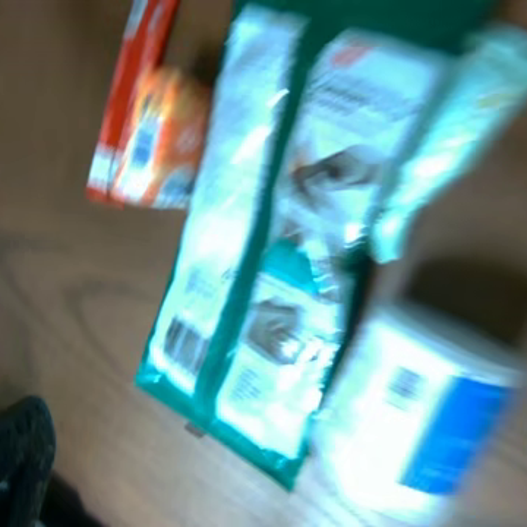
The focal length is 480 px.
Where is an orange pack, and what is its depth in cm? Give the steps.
Location: (166, 126)
Endpoints: (149, 206), (179, 72)
Span in the image = sqrt((179 - 149)^2 + (206 - 72)^2) = 137 px
Physical span: about 7.9 cm
Depth = focal length * physical span / span in the image = 480 * 7.9 / 137 = 27.7 cm
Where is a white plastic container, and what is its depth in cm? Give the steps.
Location: (429, 379)
Endpoints: (339, 377), (477, 450)
Span in the image = sqrt((477 - 339)^2 + (450 - 377)^2) = 156 px
Physical span: about 6.9 cm
Depth = focal length * physical span / span in the image = 480 * 6.9 / 156 = 21.2 cm
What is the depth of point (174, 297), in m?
0.325
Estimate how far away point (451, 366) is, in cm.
19.9
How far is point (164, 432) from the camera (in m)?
0.349
